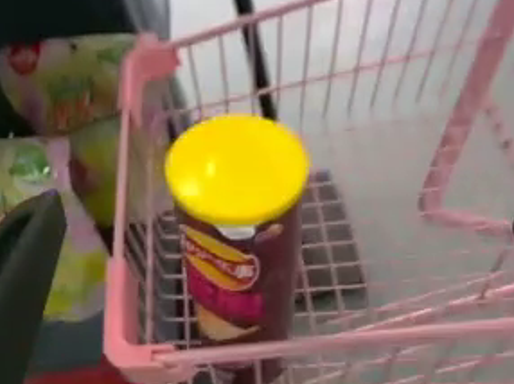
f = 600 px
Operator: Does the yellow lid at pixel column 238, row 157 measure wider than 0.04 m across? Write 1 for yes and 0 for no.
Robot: 1
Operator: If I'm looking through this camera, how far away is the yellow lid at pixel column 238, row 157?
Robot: 11.2 in
